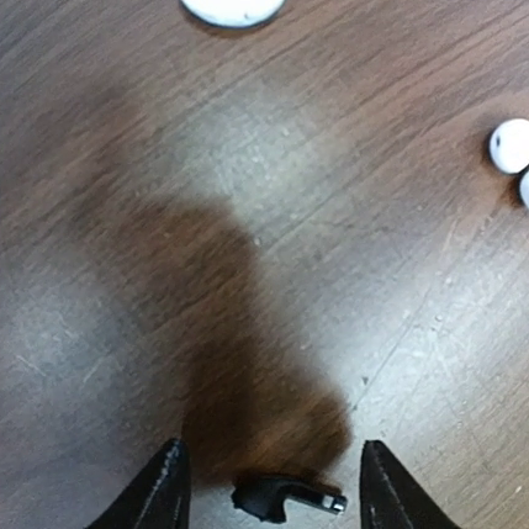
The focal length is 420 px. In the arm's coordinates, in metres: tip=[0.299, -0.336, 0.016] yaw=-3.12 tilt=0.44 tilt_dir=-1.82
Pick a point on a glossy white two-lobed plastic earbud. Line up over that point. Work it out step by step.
Glossy white two-lobed plastic earbud: pixel (519, 139)
Going straight down, the gripper lands at: (271, 448)
Error right in the image ~ 0.065 m
Error up in the image ~ 0.082 m
Image right, in the arm's axes = (cos(yaw), sin(yaw)) = (cos(-3.12), sin(-3.12)) = (-1.000, -0.022)
Image up, in the arm's axes = (-sin(yaw), cos(yaw)) = (0.022, -1.000)
Move = error right * image right + error up * image up = 0.065 * (-1.000, -0.022) + 0.082 * (0.022, -1.000) = (-0.063, -0.083) m
Target = tip + move = (0.299, -0.336) + (-0.063, -0.083) = (0.236, -0.419) m
Distance to move = sqrt((-0.063)**2 + (-0.083)**2) = 0.104 m
Lined up already (within 0.02 m)? 0.104 >= 0.02, so no
